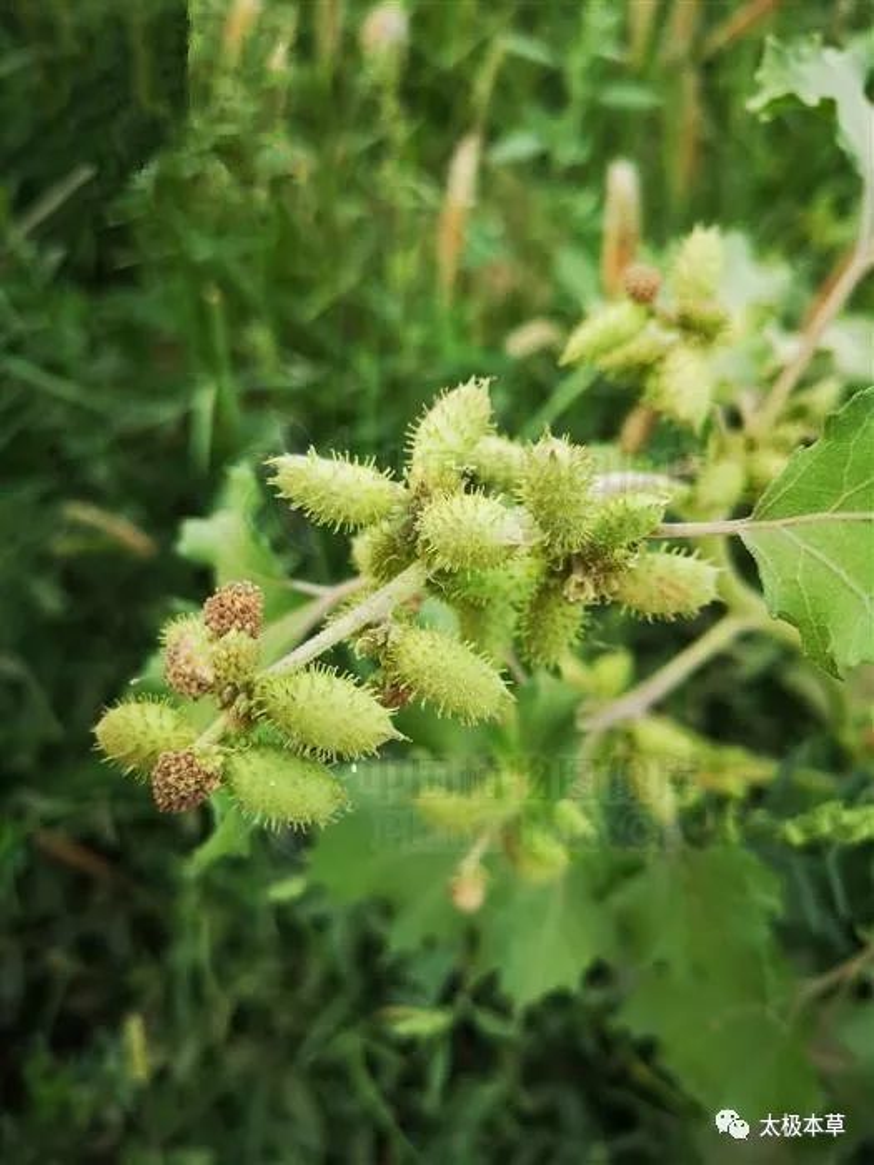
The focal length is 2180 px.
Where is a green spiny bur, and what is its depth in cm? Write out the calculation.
Location: (325, 713)
Edge pixels: (255, 688), (400, 738)
Span in pixels = √((400 − 255)² + (738 − 688)²) = 153 px
Physical span ≈ 1.6 cm
Depth = focal length × physical span ÷ span in pixels = 2180 × 1.6 ÷ 153 = 22.8 cm
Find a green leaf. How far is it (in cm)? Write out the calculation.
Location: (715, 979)
Edge pixels: (671, 856), (758, 1109)
Span in pixels = √((758 − 671)² + (1109 − 856)²) = 268 px
Physical span ≈ 4.1 cm
Depth = focal length × physical span ÷ span in pixels = 2180 × 4.1 ÷ 268 = 33.4 cm
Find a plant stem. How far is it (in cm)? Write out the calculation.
Location: (333, 631)
Edge pixels: (197, 739), (420, 565)
Span in pixels = √((420 − 197)² + (739 − 565)²) = 283 px
Physical span ≈ 3.1 cm
Depth = focal length × physical span ÷ span in pixels = 2180 × 3.1 ÷ 283 = 23.9 cm
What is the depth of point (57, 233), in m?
0.39
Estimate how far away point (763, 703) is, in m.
0.42
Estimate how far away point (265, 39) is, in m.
0.35
